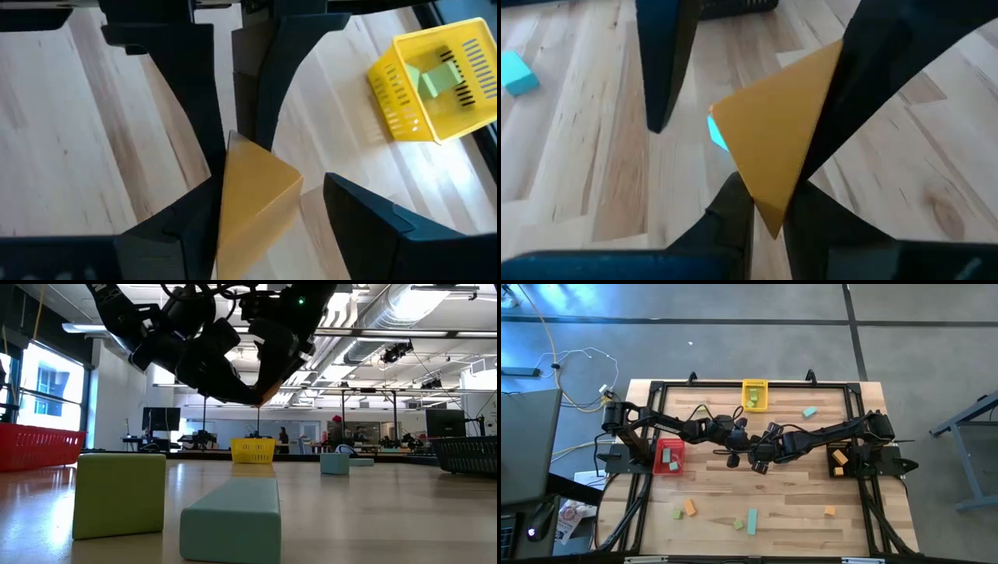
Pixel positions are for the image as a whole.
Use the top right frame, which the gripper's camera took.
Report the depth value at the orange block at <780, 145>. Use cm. It's roughly 8.7 cm from the lens.
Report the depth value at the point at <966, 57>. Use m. Its depth is about 0.330 m.
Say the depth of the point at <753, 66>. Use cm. About 33.4 cm from the camera.
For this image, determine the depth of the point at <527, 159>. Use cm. The point at <527, 159> sits about 26.1 cm away.
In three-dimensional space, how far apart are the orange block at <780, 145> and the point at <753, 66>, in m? ~0.259 m
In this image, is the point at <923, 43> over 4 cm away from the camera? Yes.
